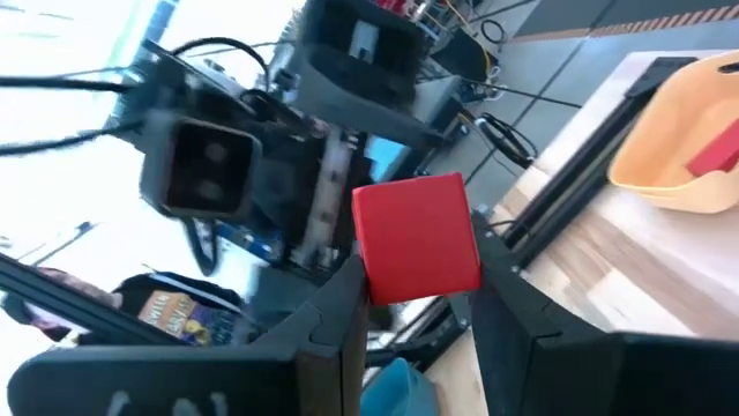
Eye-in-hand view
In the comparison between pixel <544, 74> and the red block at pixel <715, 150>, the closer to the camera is the red block at pixel <715, 150>.
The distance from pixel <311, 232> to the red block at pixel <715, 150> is 0.41 m.
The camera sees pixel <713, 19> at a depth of 1.68 m.
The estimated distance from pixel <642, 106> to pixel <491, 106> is 3.06 m.
